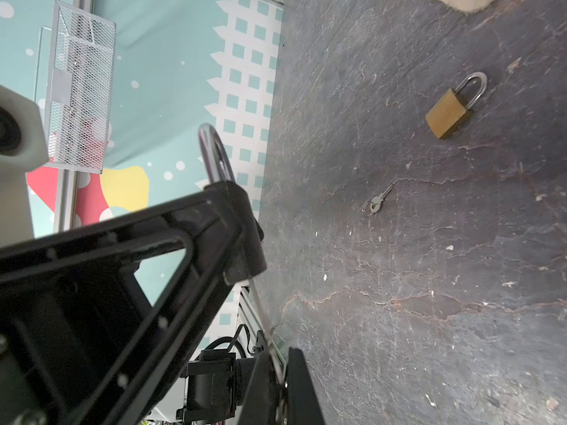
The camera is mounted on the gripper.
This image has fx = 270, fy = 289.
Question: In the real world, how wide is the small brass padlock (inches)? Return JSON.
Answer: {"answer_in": 0.9}

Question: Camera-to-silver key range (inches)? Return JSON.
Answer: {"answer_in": 10.6}

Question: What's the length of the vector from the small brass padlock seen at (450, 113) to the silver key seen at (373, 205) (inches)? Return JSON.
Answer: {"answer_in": 4.0}

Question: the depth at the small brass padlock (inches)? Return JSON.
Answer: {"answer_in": 7.5}

